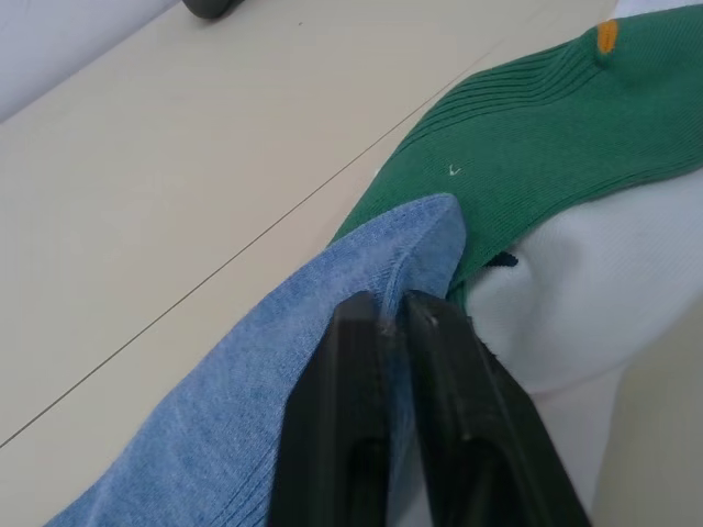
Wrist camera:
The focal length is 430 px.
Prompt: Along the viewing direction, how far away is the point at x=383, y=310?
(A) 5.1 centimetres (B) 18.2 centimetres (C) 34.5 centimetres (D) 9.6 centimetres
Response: D

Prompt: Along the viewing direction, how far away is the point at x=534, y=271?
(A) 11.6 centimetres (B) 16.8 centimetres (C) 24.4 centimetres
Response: A

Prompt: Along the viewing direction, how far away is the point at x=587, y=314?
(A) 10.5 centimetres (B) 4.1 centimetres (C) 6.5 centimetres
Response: A

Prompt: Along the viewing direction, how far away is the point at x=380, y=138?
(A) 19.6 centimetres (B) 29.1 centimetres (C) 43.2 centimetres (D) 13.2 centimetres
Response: A

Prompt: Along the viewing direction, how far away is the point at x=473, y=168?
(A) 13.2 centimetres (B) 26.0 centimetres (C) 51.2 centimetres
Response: A

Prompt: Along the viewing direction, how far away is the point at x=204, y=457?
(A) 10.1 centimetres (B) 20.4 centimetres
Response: A

